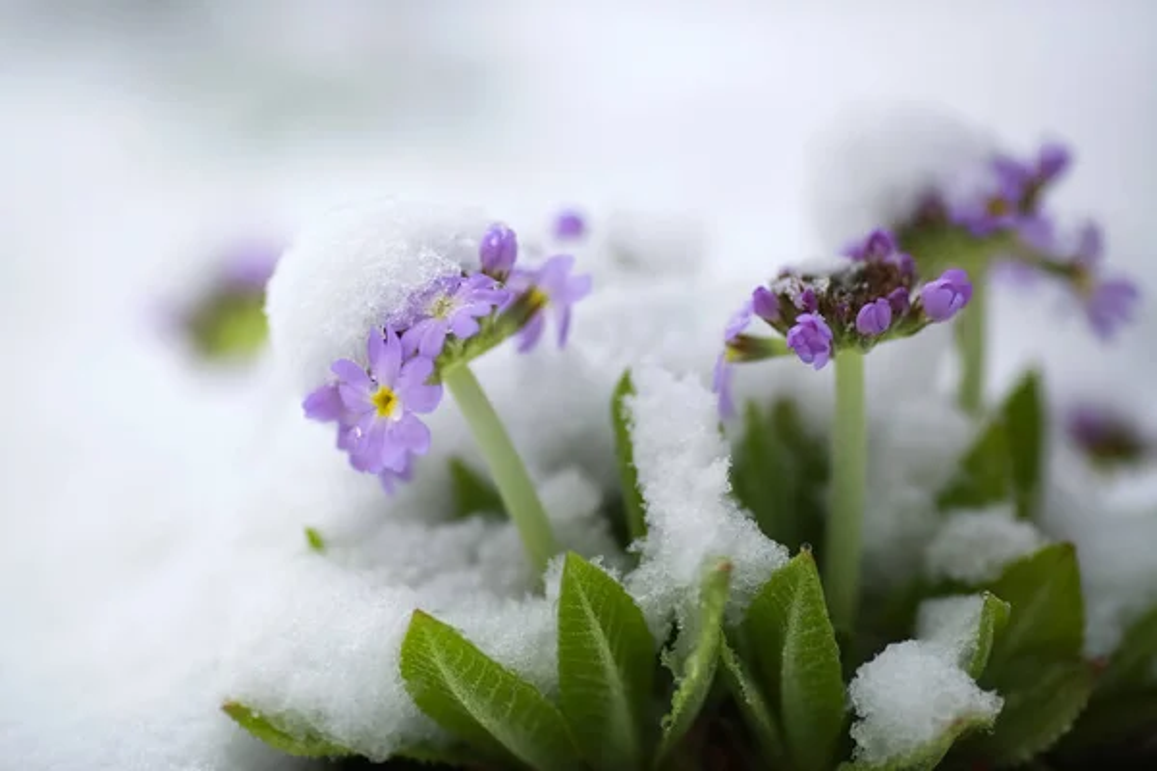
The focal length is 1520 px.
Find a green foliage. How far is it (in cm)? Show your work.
Position in the image: (1038, 656)
Opposite edges: (1022, 762), (1053, 544)
Size in pixels = sqrt((1053 - 1022)^2 + (762 - 544)^2) = 220 px
Real size: about 2.8 cm
Distance from the camera = focal length * real size / size in pixels = 1520 * 2.8 / 220 = 19.3 cm
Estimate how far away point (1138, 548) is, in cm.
22.6
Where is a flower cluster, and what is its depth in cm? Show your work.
Position in the image: (436, 347)
Opposite edges: (338, 440), (567, 255)
Size in pixels = sqrt((567 - 338)^2 + (440 - 255)^2) = 294 px
Real size: about 3.4 cm
Distance from the camera = focal length * real size / size in pixels = 1520 * 3.4 / 294 = 17.6 cm
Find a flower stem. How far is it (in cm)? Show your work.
Position in the image: (847, 492)
Opposite edges: (841, 631), (851, 351)
Size in pixels = sqrt((851 - 841)^2 + (631 - 351)^2) = 280 px
Real size: about 3.5 cm
Distance from the camera = focal length * real size / size in pixels = 1520 * 3.5 / 280 = 19.0 cm
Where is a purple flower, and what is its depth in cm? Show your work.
Position in the image: (386, 403)
Opposite edges: (384, 469), (388, 328)
Size in pixels = sqrt((388 - 384)^2 + (469 - 328)^2) = 141 px
Real size: about 1.6 cm
Distance from the camera = focal length * real size / size in pixels = 1520 * 1.6 / 141 = 17.2 cm
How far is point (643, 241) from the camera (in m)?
0.254
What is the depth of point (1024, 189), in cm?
22.7
